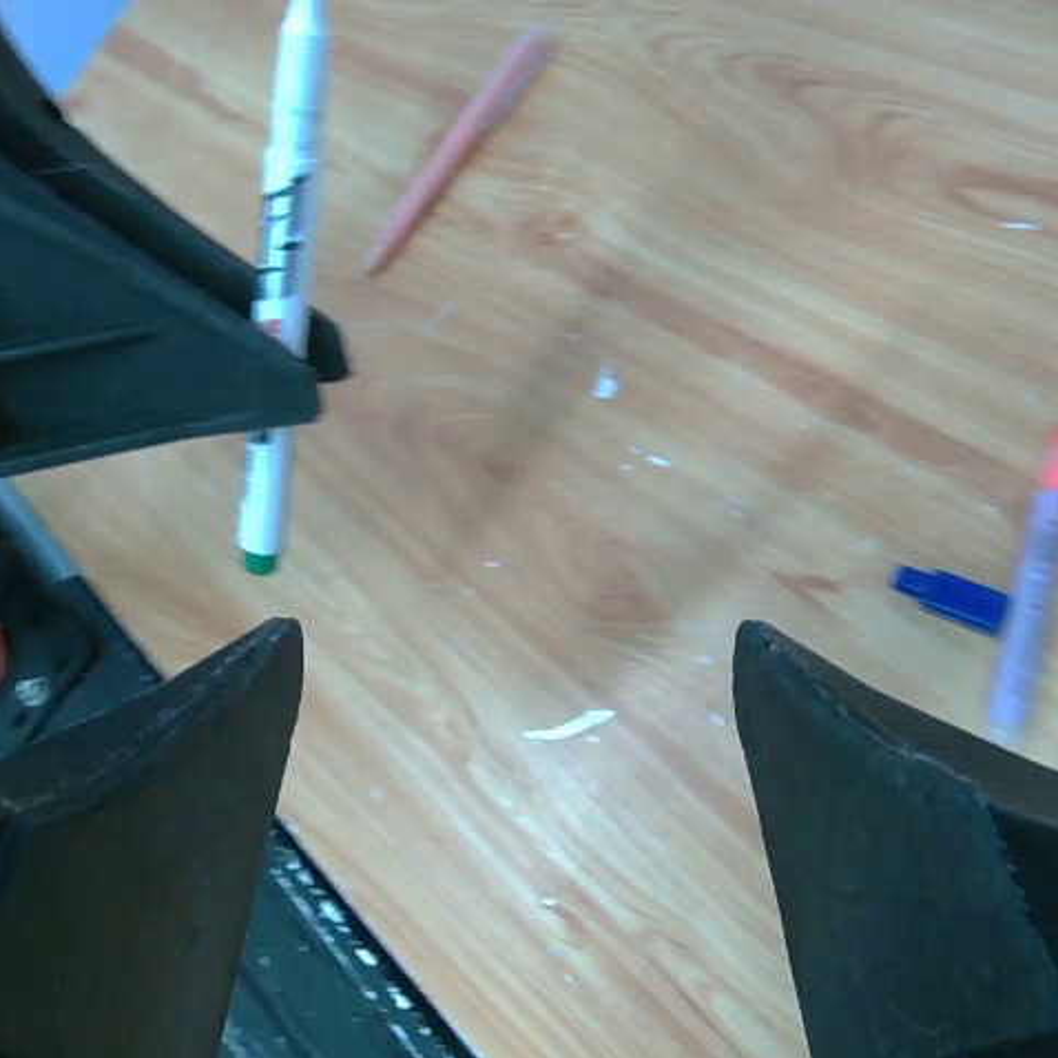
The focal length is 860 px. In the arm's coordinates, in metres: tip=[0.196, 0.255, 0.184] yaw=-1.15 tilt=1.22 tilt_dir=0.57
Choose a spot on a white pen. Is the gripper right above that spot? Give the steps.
White pen: at (299, 76)
Spot straight below the gripper: (694, 729)
Error right in the picture: about -0.020 m
Error up in the picture: about 0.095 m
Picture right, in the arm's axes = (cos(yaw), sin(yaw)) = (cos(-1.15), sin(-1.15)) = (0.408, -0.913)
Picture up, in the arm's axes = (-sin(yaw), cos(yaw)) = (0.913, 0.408)
Move = error right * picture right + error up * picture up = -0.020 * (0.408, -0.913) + 0.095 * (0.913, 0.408) = (0.079, 0.057) m
New position = tip + move = (0.196, 0.255) + (0.079, 0.057) = (0.275, 0.312) m
Length of the move = sqrt(0.079^2 + 0.057^2) = 0.097 m
Lined up (within 0.02 m)? 0.097 >= 0.02, so no
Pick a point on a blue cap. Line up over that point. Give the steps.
Blue cap: at (950, 596)
Spot straight below the gripper: (694, 729)
Error right in the picture: about 0.087 m
Error up in the picture: about 0.037 m
Picture right, in the arm's axes = (cos(yaw), sin(yaw)) = (cos(-1.15), sin(-1.15)) = (0.408, -0.913)
Picture up, in the arm's axes = (-sin(yaw), cos(yaw)) = (0.913, 0.408)
Move = error right * picture right + error up * picture up = 0.087 * (0.408, -0.913) + 0.037 * (0.913, 0.408) = (0.069, -0.064) m
New position = tip + move = (0.196, 0.255) + (0.069, -0.064) = (0.265, 0.191) m
Length of the move = sqrt(0.069^2 + (-0.064)^2) = 0.094 m
Lined up before the move (within 0.02 m)? 0.094 >= 0.02, so no
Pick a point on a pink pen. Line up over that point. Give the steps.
Pink pen: at (521, 65)
Spot straight below the gripper: (694, 729)
Error right in the picture: about -0.061 m
Error up in the picture: about 0.313 m
Picture right, in the arm's axes = (cos(yaw), sin(yaw)) = (cos(-1.15), sin(-1.15)) = (0.408, -0.913)
Picture up, in the arm's axes = (-sin(yaw), cos(yaw)) = (0.913, 0.408)
Move = error right * picture right + error up * picture up = -0.061 * (0.408, -0.913) + 0.313 * (0.913, 0.408) = (0.261, 0.183) m
New position = tip + move = (0.196, 0.255) + (0.261, 0.183) = (0.457, 0.438) m
Length of the move = sqrt(0.261^2 + 0.183^2) = 0.319 m
Lined up before the move (within 0.02 m)? 0.319 >= 0.02, so no
